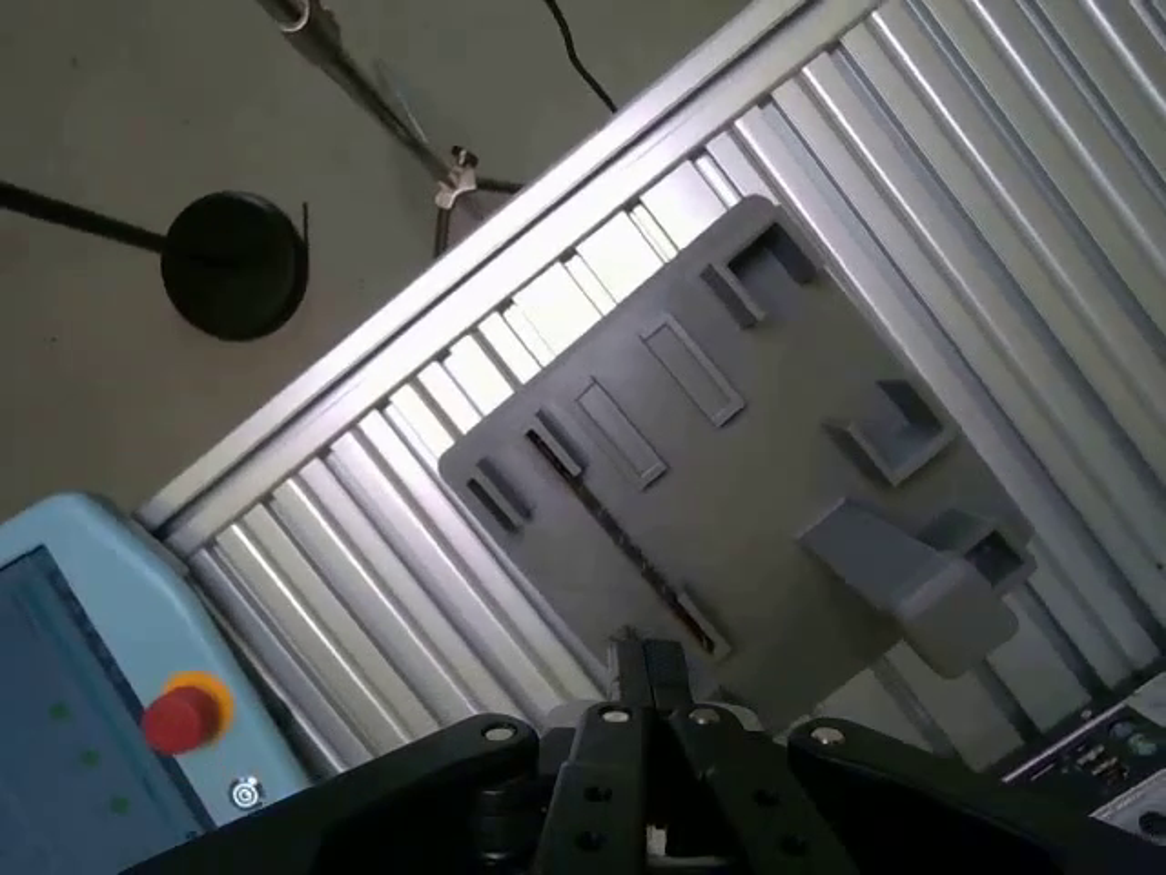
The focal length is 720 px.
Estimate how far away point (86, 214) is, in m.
0.85
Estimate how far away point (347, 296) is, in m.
1.16
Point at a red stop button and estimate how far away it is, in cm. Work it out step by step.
Pixel: (184, 719)
Endpoints: (168, 693), (195, 748)
Span in pixels = sqrt((195 - 168)**2 + (748 - 693)**2) = 61 px
Actual span ~ 2.9 cm
Distance = focal length * actual span / span in pixels = 720 * 2.9 / 61 = 34.2 cm
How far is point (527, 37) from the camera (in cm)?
110.4
